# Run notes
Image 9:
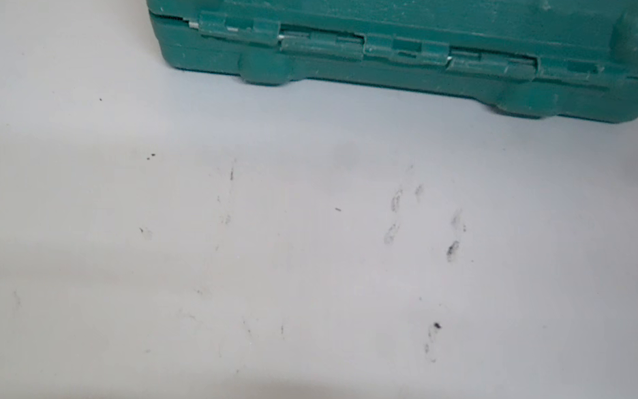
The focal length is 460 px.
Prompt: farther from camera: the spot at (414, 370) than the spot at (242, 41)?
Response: Nope.

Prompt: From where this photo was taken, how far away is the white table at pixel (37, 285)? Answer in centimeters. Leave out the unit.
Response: 15.5

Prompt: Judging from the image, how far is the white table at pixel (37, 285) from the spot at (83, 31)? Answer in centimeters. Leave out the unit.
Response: 14.8

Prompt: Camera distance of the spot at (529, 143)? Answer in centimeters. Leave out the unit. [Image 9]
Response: 22.6

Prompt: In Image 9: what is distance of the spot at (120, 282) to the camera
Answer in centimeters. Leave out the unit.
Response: 16.0

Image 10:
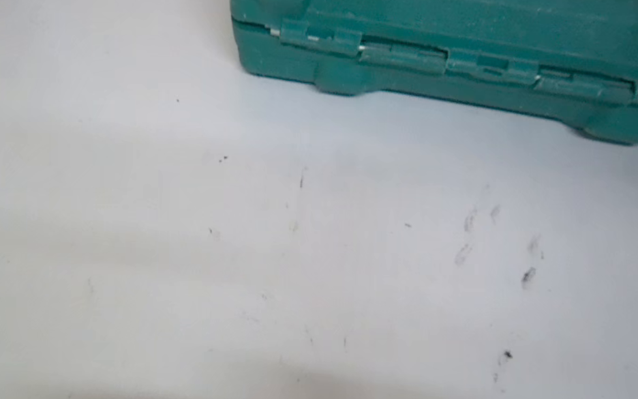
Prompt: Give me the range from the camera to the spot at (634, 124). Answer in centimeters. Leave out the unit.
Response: 21.4

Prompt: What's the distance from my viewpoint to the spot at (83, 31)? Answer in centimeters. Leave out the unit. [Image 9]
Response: 24.8

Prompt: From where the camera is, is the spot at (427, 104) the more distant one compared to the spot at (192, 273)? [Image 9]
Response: Yep.

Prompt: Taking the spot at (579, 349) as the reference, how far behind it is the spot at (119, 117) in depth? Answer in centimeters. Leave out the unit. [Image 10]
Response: 5.6

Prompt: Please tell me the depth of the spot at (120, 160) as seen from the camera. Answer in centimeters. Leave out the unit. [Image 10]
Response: 20.2

